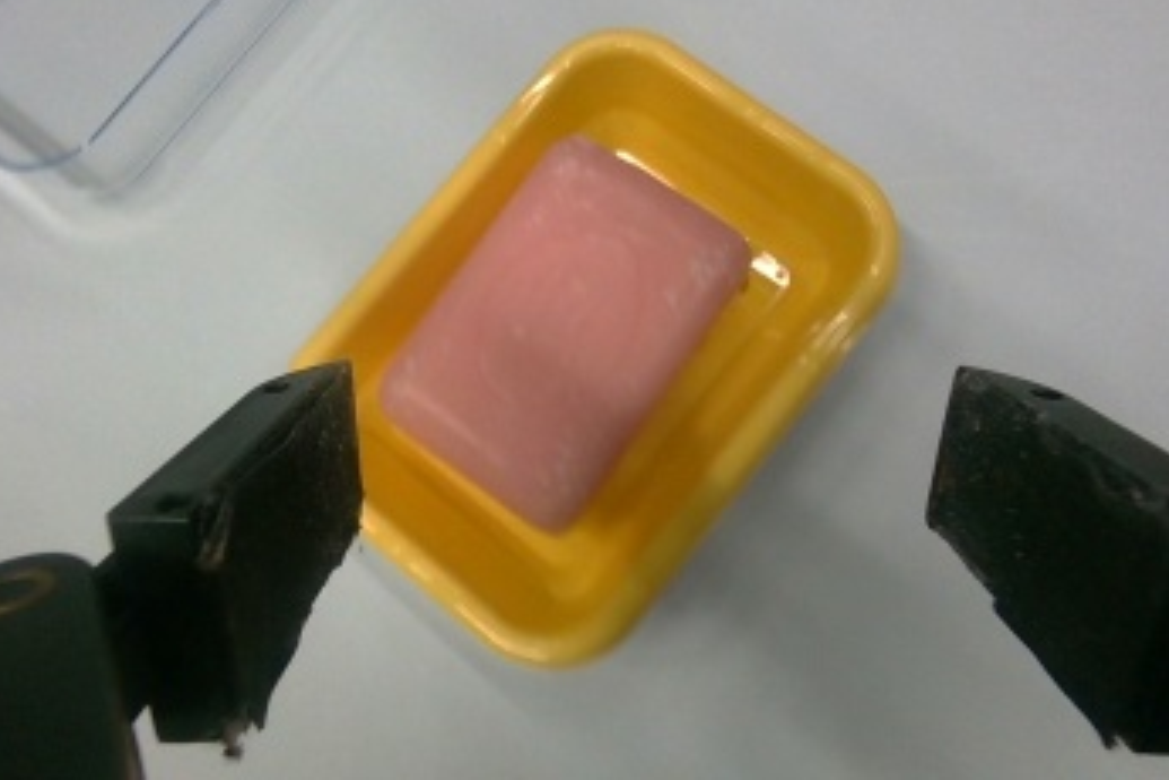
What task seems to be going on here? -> Reaching to pick something up
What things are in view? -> A pink soap-like bar in a yellow dish, part of a clear plastic container, and two black gripper fingers over a pale grey surface.
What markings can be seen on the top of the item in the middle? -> Faint pale scuffs
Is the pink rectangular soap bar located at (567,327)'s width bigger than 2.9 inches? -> Nope
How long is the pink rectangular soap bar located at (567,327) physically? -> 3 inches
